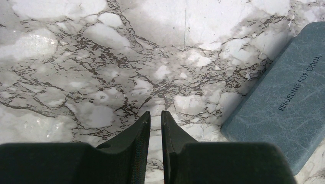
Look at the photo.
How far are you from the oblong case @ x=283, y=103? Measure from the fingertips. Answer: 12.1 cm.
